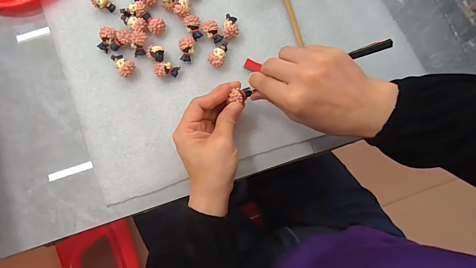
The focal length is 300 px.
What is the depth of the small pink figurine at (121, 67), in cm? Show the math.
Opposite edges: (114, 54), (127, 77)
Physical span ≈ 3.1 cm
Span in pixels = √((127 − 114)² + (77 − 54)²) = 26 px
Distance = focal length × physical span ÷ span in pixels = 300 × 3.1 ÷ 26 = 35.8 cm
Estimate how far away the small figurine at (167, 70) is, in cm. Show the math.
Opposite edges: (154, 68), (180, 69)
Physical span ≈ 3.1 cm
Span in pixels = √((180 − 154)² + (69 − 68)²) = 26 px
Distance = focal length × physical span ÷ span in pixels = 300 × 3.1 ÷ 26 = 35.8 cm
